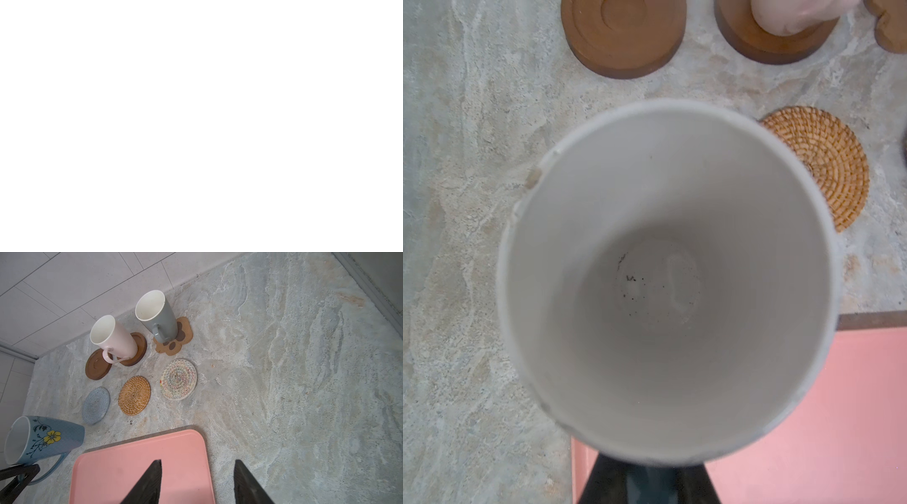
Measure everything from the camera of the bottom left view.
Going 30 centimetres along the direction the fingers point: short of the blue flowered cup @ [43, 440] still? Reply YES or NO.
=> NO
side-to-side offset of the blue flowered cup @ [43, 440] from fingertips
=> Left by 0.284 metres
